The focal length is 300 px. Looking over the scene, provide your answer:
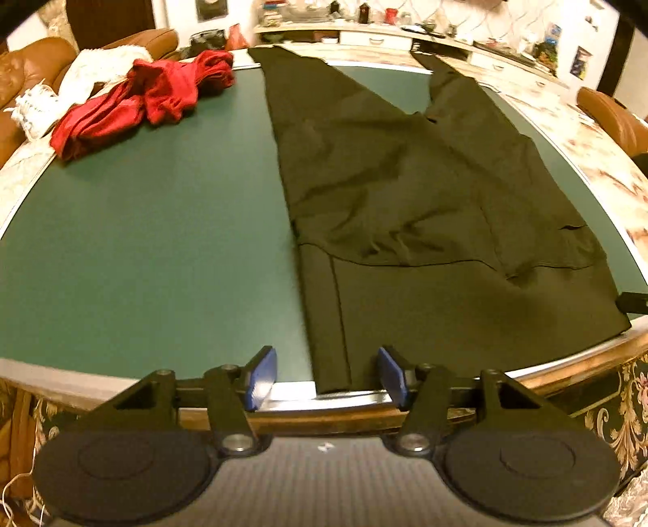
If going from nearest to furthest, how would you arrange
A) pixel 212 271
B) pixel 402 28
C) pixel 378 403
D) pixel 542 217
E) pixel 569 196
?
pixel 378 403
pixel 212 271
pixel 542 217
pixel 569 196
pixel 402 28

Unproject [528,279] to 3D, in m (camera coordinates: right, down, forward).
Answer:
(0.152, 0.001, 0.188)

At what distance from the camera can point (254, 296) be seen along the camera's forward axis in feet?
0.610

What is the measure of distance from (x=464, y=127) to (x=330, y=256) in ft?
0.898

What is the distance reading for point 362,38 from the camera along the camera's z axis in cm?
146.1

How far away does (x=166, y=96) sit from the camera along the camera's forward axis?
31.4cm

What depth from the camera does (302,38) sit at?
1506 mm

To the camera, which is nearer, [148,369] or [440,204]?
[148,369]

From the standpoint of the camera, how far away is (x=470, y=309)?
0.579ft

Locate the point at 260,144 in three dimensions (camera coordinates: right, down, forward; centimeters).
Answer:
(-6.8, -13.9, 28.4)

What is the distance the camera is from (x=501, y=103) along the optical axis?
43.1cm

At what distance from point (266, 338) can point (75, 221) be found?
25.0 cm

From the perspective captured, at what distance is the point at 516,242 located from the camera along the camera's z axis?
0.667 ft

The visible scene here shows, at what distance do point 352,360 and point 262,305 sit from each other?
0.213 ft

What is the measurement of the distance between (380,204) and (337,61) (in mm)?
457

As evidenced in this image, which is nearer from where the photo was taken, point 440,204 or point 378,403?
point 378,403

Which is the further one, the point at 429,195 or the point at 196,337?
the point at 429,195

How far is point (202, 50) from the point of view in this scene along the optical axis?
1480 millimetres

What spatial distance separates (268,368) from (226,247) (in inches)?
4.66

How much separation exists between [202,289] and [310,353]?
0.276 ft

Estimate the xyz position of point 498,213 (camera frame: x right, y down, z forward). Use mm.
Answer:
(149, -57, 224)

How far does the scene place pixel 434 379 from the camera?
8.7 centimetres

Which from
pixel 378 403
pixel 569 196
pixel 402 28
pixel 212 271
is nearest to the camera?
pixel 378 403
